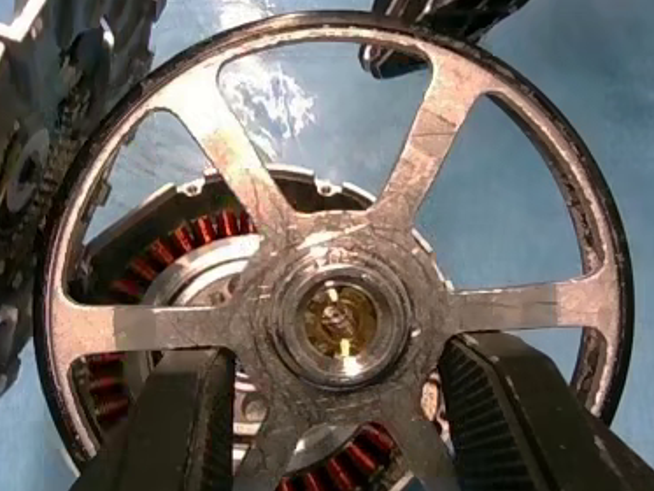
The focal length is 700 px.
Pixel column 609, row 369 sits 9.9 cm from the camera.
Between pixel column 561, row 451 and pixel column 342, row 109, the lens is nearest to pixel column 561, row 451.
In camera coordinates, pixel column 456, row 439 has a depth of 9.0 cm.
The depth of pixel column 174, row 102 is 9.1 cm.
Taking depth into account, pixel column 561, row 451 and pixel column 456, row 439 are 2.3 cm apart.
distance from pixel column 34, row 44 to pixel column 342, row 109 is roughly 13.6 cm
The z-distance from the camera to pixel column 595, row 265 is 10.0 cm.
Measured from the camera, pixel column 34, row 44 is 9.2 cm away.
